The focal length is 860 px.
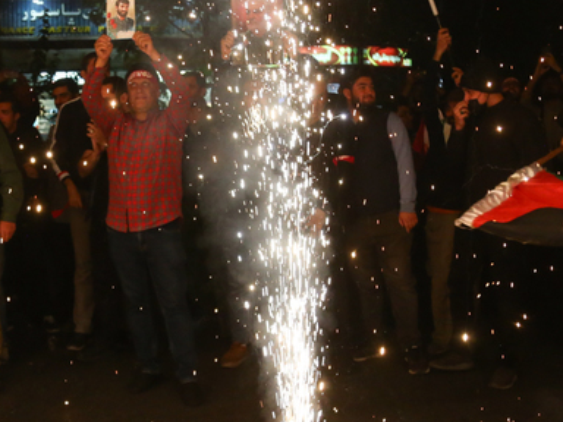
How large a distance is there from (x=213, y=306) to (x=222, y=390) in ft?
7.07

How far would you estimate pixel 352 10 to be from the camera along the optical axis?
1210 cm

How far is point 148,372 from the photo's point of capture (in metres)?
5.85

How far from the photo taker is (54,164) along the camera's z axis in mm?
6766

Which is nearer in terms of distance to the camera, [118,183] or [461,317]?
[118,183]

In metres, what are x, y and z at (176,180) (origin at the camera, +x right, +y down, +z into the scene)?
(-0.70, -0.20, 5.71)

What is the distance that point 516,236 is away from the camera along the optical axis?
5902 mm

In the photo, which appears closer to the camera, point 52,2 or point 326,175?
point 326,175

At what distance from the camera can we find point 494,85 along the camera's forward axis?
6.43 metres

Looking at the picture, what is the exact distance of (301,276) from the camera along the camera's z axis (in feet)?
25.0

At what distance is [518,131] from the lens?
6.17 meters

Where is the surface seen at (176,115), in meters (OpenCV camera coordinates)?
(-0.69, -0.63, 5.66)

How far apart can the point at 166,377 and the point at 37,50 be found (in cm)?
534

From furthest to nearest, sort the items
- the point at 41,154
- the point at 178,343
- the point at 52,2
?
the point at 52,2 > the point at 41,154 > the point at 178,343

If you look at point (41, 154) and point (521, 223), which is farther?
point (41, 154)

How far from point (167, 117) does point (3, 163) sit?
1.30 meters

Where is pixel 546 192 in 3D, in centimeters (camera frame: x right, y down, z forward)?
(174, -11, 597)

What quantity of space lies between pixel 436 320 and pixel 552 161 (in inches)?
59.0

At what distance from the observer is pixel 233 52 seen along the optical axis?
647cm

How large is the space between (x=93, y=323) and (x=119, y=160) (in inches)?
73.8

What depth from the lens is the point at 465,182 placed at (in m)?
6.43

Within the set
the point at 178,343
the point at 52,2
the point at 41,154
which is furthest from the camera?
the point at 52,2

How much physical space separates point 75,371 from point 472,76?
3.61m
